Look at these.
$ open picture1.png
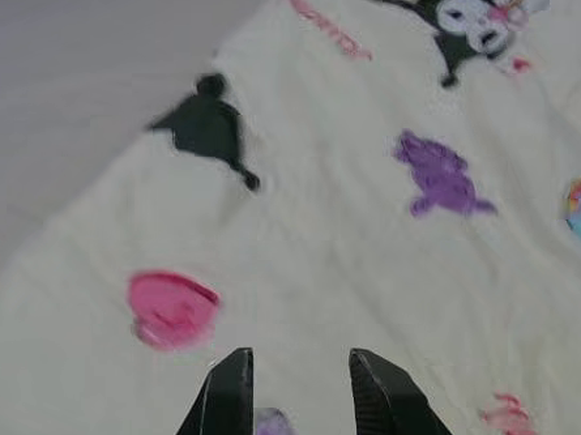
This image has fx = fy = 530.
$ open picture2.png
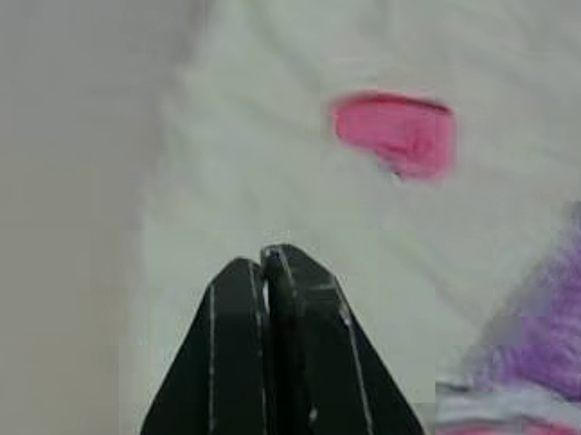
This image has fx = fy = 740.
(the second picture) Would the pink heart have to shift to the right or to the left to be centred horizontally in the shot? left
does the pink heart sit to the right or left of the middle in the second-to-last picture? left
